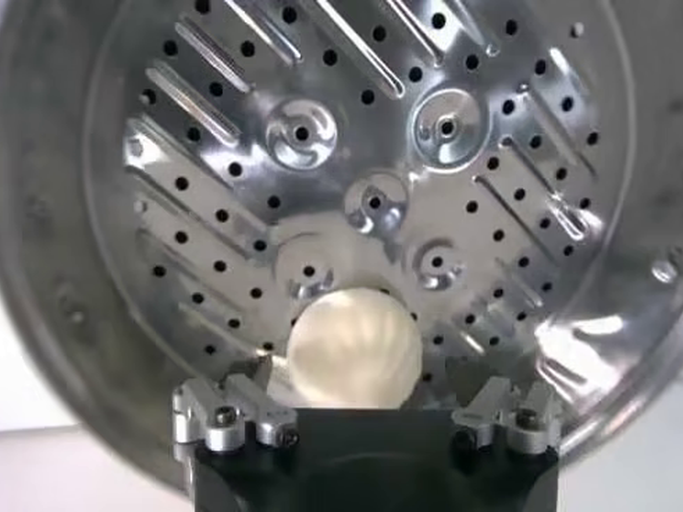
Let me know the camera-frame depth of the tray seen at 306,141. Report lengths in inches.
8.8
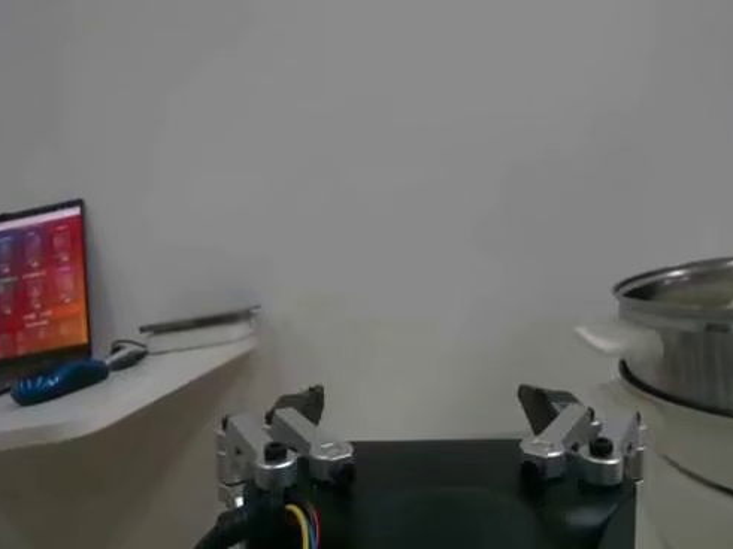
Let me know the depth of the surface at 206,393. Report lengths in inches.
29.3
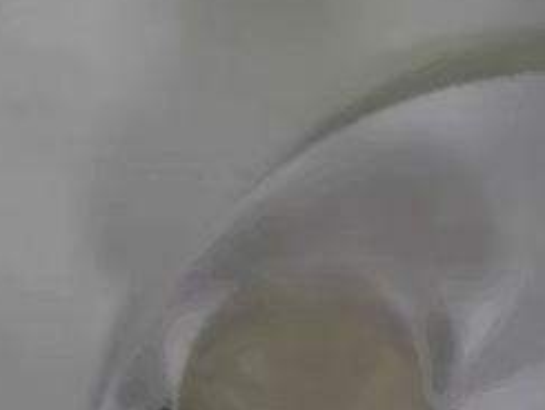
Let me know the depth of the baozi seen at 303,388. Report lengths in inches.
9.3
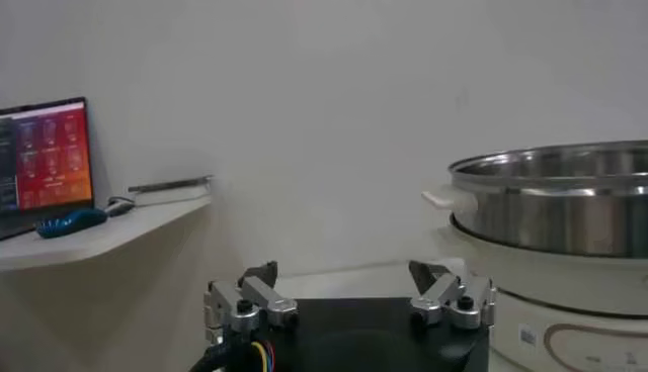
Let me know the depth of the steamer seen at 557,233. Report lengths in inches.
11.8
